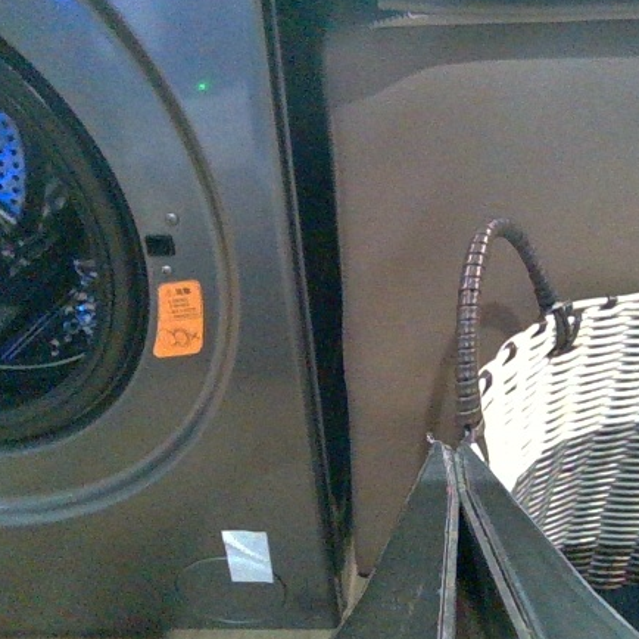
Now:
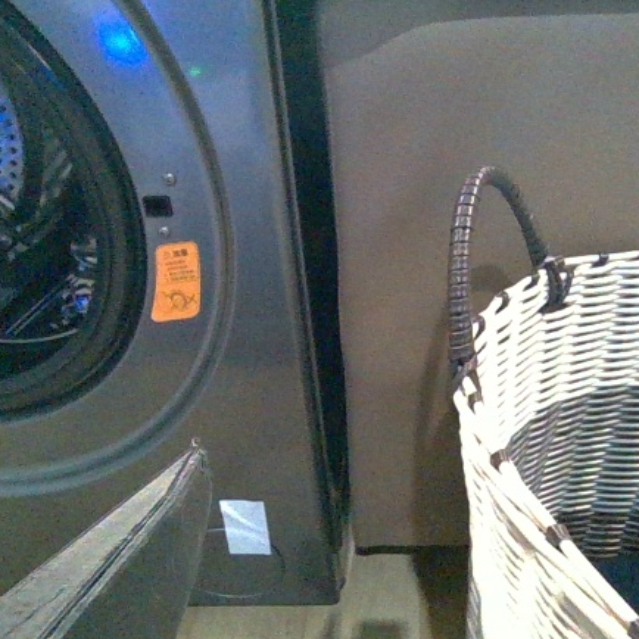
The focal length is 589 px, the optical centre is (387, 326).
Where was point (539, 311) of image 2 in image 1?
[546, 356]
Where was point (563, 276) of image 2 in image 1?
[571, 320]
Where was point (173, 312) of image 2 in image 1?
[175, 349]
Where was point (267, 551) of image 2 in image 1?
[269, 579]
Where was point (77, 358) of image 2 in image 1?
[78, 390]
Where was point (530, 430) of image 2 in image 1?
[536, 470]
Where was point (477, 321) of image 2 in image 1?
[484, 376]
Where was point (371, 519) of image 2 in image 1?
[373, 543]
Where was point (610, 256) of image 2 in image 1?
[619, 299]
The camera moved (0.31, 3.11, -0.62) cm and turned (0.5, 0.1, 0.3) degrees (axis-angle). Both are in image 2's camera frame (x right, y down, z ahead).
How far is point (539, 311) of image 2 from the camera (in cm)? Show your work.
In image 1: (546, 356)
Lens distortion: small
Corrected for the turn = (546, 356) rotated by (-0.5, -0.1, -0.3) degrees = (545, 360)
Disparity in y = 360 - 311 = 49 px
Pixels from centre = 360 - 326 = 34 px
Depth = (focal length * move down - pixels from centre * move ahead) / disparity = (589 * 3.11 - 34 * (-0.62)) / 49 = (1831.79 - (-21.08)) / 49 = 1852.87 / 49 = 37.8 cm
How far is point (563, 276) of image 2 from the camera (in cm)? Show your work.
In image 1: (571, 320)
Lens distortion: small
Corrected for the turn = (571, 320) rotated by (-0.5, -0.1, -0.3) degrees = (570, 324)
Disparity in y = 324 - 276 = 48 px
Pixels from centre = 324 - 326 = -2 px
Depth = (focal length * move down - pixels from centre * move ahead) / disparity = (589 * 3.11 - (-2) * (-0.62)) / 48 = (1831.79 - 1.24) / 48 = 1830.55 / 48 = 38.1 cm
